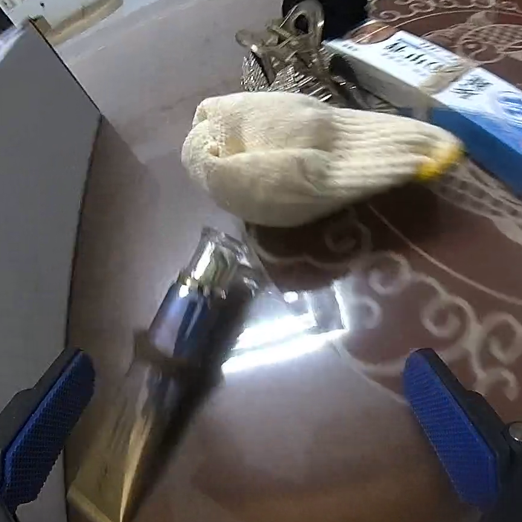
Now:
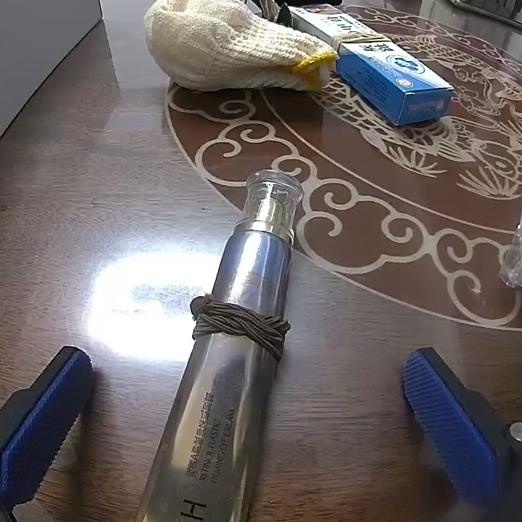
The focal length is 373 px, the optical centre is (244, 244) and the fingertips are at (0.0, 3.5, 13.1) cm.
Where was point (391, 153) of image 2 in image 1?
out of view
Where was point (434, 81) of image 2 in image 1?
out of view
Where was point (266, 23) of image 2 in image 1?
[353, 117]
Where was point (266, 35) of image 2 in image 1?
[365, 143]
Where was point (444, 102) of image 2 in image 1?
out of view
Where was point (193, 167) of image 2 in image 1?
[337, 355]
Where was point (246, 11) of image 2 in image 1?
[326, 113]
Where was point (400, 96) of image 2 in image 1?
out of view
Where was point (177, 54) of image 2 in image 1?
[258, 210]
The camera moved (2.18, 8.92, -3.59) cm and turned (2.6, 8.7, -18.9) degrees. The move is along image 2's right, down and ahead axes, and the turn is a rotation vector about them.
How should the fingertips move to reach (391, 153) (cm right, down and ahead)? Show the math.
In image 1: out of view, so can't triangulate
Depth ≈ 17.5 cm
Right of the camera ≈ 7.5 cm
Down from the camera ≈ -4.7 cm
From the fingertips = (right, down, depth) - fingertips = (7.5, -4.7, 17.5) - (0.0, 3.5, 13.1) = (7.5, -8.2, 4.4) cm
Is that point where the fingertips would close? no
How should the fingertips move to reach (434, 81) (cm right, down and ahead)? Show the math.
In image 1: out of view, so can't triangulate
Depth ≈ 17.4 cm
Right of the camera ≈ 10.6 cm
Down from the camera ≈ -9.1 cm
From the fingertips = (right, down, depth) - fingertips = (10.6, -9.1, 17.4) - (0.0, 3.5, 13.1) = (10.6, -12.6, 4.3) cm
Is that point where the fingertips would close? no
